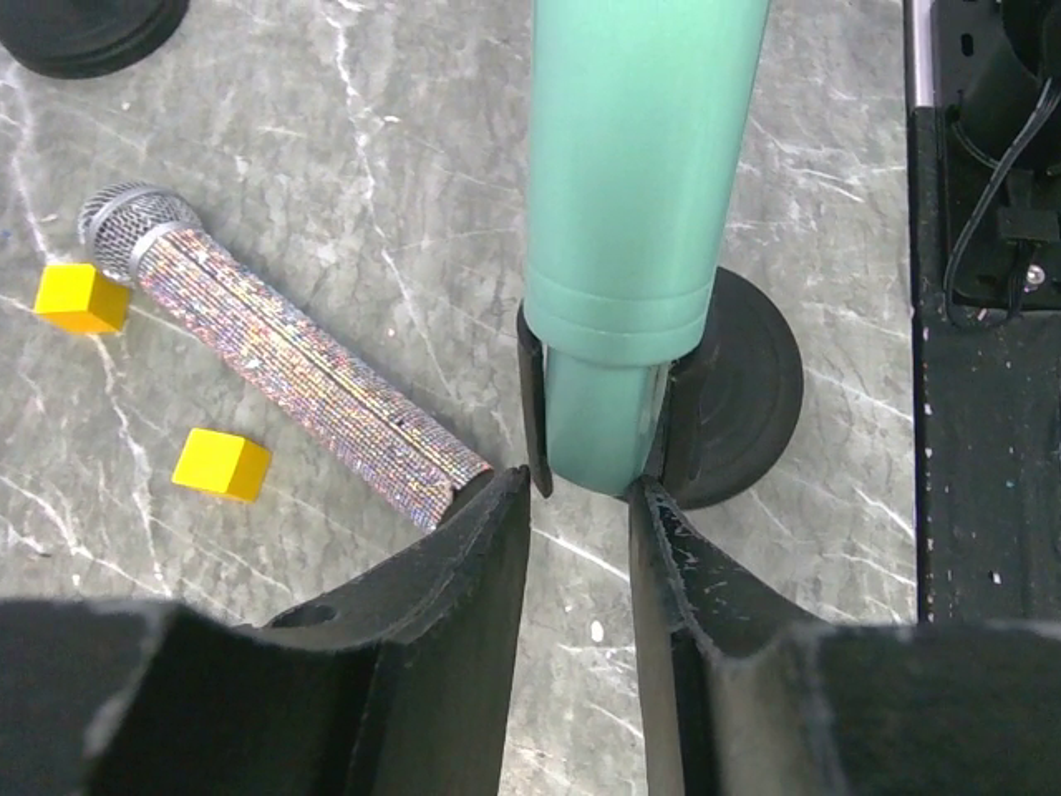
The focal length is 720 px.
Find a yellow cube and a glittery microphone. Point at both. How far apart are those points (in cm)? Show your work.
Yellow cube: pixel (221, 465), depth ~ 30.3 cm
Glittery microphone: pixel (153, 249), depth ~ 31.7 cm
Offset in the image plane ~ 10.2 cm
Depth offset = 31.7 - 30.3 = 1.4 cm
Total distance = sqrt(offset in the image plane**2 + depth offset**2) = sqrt(10.2**2 + 1.4**2) = 10.3 cm
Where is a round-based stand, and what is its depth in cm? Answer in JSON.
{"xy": [75, 40], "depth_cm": 39.7}
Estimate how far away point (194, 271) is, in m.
0.313
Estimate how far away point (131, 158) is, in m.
0.387
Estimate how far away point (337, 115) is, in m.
0.393
